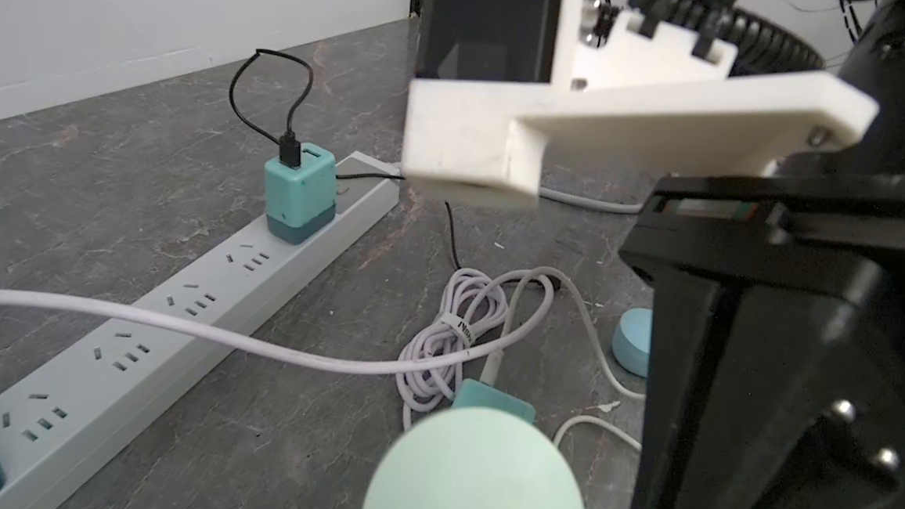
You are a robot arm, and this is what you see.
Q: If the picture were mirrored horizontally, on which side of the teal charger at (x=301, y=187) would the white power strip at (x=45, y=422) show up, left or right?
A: right
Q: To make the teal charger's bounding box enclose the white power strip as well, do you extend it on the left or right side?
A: left
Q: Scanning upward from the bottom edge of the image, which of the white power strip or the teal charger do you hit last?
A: the teal charger
